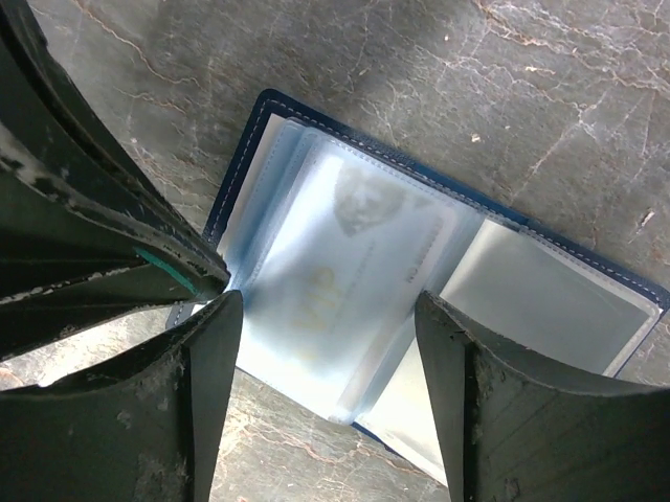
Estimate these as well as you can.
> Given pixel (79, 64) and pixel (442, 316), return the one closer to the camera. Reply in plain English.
Pixel (442, 316) is nearer the lens.
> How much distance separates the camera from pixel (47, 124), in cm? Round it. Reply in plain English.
Estimated at 7 centimetres.
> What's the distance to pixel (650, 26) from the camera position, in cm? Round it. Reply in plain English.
13 centimetres, roughly.
